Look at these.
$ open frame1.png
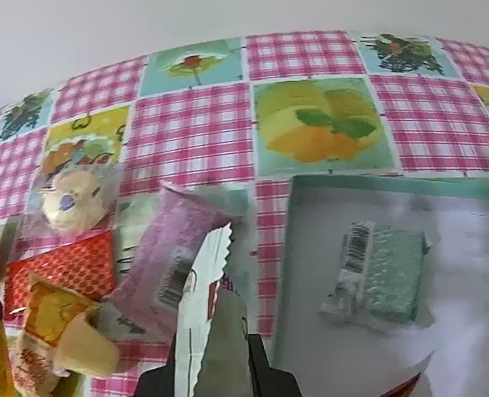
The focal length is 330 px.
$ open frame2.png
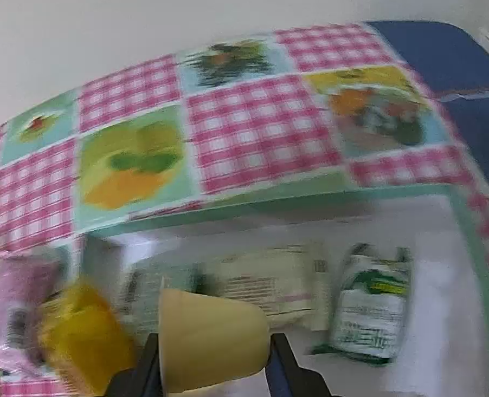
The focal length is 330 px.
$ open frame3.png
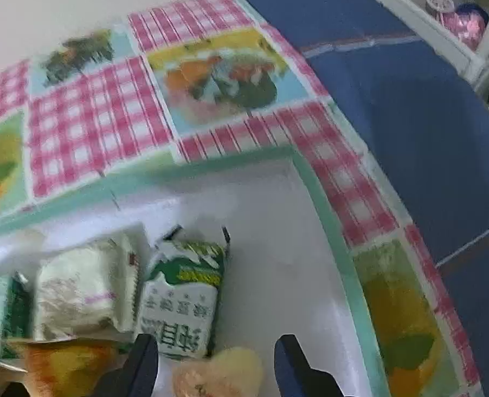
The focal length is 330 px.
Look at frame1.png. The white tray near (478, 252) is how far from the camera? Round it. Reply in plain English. The white tray near (478, 252) appears at a camera distance of 20 centimetres.
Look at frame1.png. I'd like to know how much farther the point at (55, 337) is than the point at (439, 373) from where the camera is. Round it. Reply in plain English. The depth of the point at (55, 337) exceeds that of the point at (439, 373) by 3 centimetres.
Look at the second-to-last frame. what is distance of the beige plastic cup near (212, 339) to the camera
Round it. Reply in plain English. The estimated depth of the beige plastic cup near (212, 339) from the camera is 10 centimetres.
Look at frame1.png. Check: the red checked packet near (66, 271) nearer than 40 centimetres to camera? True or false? True.
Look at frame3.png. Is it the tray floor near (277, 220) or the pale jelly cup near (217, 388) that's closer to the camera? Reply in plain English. Between the tray floor near (277, 220) and the pale jelly cup near (217, 388), the one closer to the camera is the pale jelly cup.
